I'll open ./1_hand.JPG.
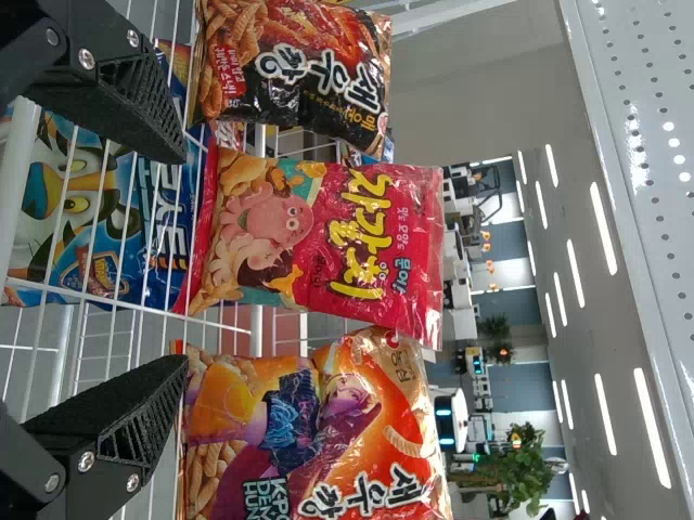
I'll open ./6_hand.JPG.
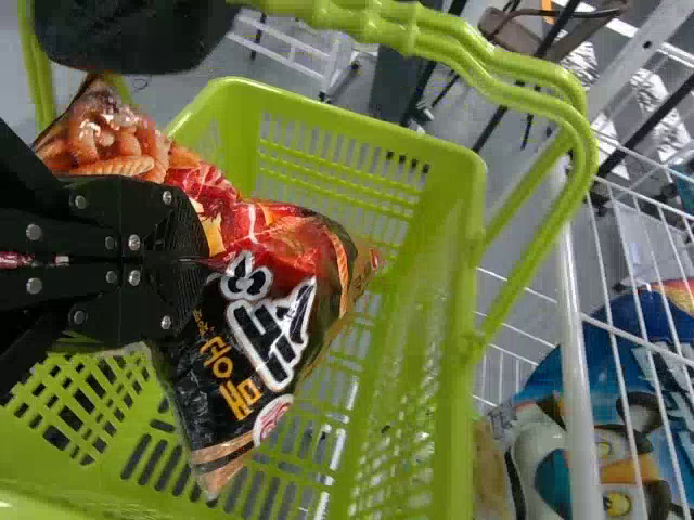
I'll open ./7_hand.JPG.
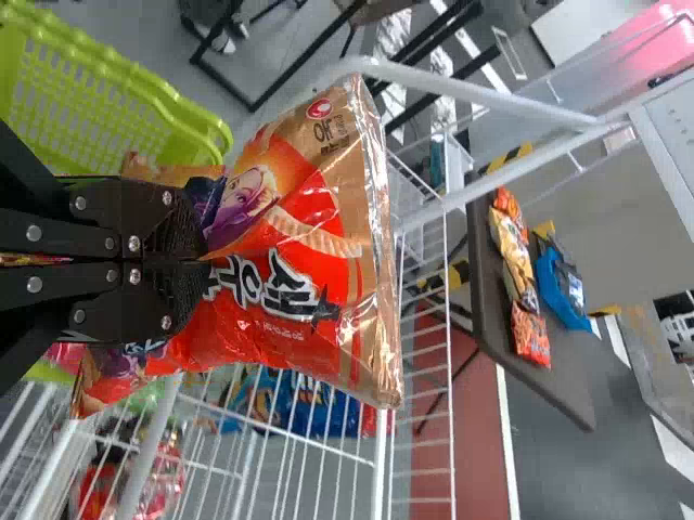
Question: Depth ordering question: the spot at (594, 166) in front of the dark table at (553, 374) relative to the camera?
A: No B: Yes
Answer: A

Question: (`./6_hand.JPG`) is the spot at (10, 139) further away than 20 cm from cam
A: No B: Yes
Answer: A

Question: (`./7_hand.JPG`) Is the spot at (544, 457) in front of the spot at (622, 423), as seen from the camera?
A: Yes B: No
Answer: A

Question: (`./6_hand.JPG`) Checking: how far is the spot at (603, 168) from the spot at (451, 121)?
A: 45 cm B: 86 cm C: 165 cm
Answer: B

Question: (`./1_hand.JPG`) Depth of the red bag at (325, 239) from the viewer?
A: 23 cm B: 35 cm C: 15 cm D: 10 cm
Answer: B

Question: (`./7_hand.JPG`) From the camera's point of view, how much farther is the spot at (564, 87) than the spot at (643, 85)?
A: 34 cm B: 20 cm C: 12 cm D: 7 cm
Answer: A

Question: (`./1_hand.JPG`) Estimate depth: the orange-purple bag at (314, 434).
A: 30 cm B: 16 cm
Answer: A

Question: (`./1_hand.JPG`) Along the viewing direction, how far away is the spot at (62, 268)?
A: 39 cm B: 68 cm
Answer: A

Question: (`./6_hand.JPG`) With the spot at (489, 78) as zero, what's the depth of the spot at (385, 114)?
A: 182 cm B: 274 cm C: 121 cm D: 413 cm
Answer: A

